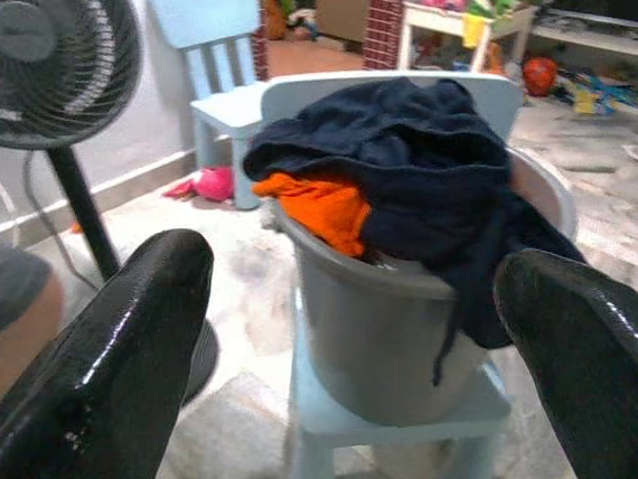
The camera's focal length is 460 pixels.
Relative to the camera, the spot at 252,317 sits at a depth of 1176 millimeters.
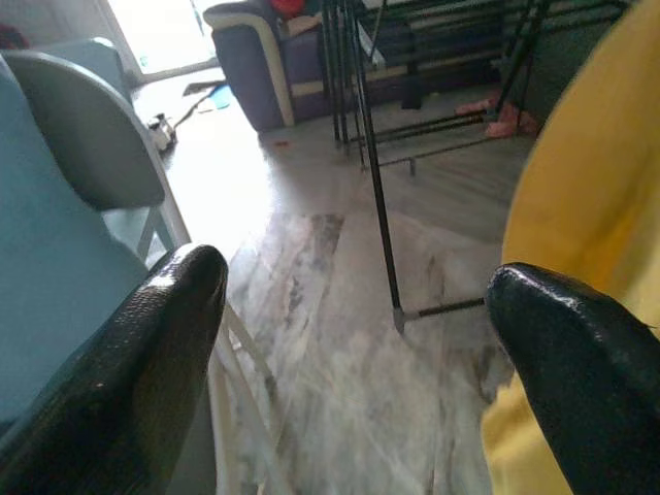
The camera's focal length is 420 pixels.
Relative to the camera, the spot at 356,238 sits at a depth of 1184 millimeters.
